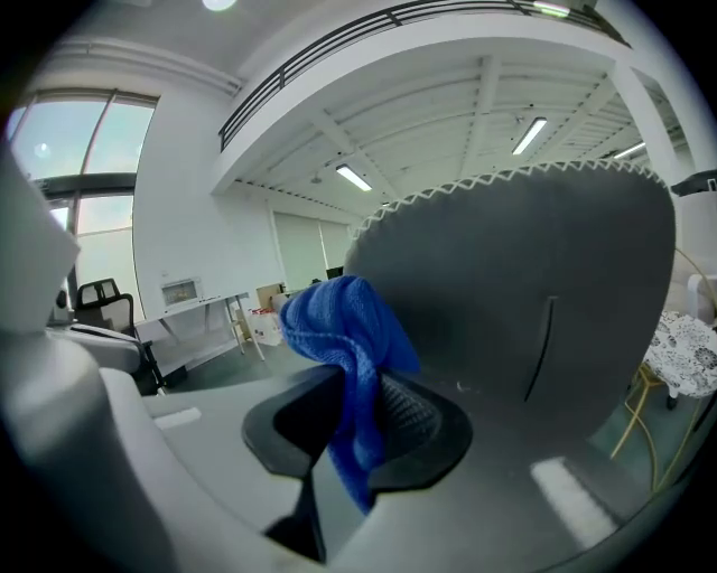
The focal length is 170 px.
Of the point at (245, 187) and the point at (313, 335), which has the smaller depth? point at (313, 335)
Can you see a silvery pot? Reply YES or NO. NO
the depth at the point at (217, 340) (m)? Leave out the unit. 1.52
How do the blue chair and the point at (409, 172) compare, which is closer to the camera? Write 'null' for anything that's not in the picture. null
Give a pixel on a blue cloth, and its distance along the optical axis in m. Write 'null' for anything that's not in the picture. (342, 323), 0.10 m
